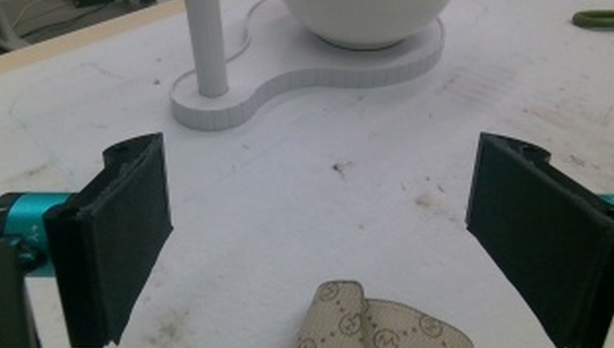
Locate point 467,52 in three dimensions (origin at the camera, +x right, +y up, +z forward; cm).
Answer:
(13.5, 10.3, 36.4)

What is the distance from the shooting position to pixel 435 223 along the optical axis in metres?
0.23

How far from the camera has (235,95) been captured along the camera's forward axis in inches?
10.96

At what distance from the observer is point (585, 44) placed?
0.38m

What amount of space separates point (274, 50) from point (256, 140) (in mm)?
93

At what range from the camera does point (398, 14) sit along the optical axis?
284mm

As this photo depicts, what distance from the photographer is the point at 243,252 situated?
205 mm

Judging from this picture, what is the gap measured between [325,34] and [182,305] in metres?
0.21

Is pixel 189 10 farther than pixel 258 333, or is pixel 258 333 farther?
pixel 189 10

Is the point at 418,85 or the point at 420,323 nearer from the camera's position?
the point at 420,323

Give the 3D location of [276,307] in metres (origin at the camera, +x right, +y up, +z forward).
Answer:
(-0.013, -0.058, 0.186)

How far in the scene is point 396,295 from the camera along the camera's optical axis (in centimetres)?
19.3

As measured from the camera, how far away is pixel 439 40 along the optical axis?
13.89 inches

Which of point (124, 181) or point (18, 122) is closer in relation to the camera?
point (124, 181)

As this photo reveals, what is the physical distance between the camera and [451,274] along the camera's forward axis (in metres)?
0.20

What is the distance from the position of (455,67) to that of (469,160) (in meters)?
0.11

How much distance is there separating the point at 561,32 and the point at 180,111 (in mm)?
352
